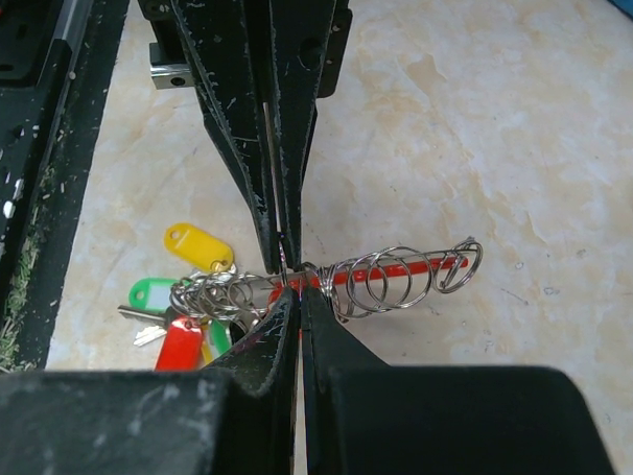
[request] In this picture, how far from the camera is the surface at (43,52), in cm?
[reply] approx. 30.5 centimeters
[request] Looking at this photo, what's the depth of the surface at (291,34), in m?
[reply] approx. 0.118 meters
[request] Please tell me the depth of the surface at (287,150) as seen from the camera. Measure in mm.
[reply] approx. 137 millimeters
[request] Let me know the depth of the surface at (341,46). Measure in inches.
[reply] approx. 6.3 inches
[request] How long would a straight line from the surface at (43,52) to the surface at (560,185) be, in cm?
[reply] approx. 39.6 centimeters
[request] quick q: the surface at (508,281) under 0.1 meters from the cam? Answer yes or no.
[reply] no
